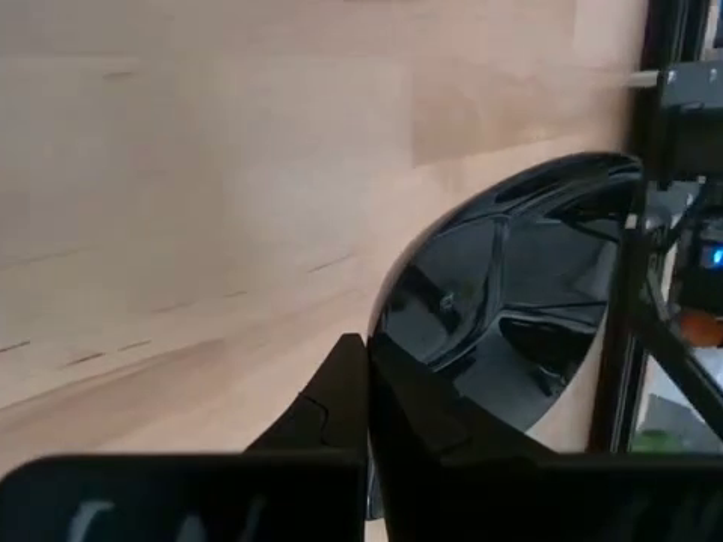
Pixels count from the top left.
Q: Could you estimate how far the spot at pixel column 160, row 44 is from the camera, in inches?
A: approx. 5.3in
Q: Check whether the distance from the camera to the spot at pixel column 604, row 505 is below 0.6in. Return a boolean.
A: false
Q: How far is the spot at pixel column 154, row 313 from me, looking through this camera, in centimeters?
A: approx. 15.1cm
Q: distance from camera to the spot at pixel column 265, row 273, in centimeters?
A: approx. 17.9cm
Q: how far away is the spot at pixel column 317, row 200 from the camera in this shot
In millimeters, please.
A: approx. 188mm
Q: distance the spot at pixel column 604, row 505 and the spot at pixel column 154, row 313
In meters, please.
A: approx. 0.142m
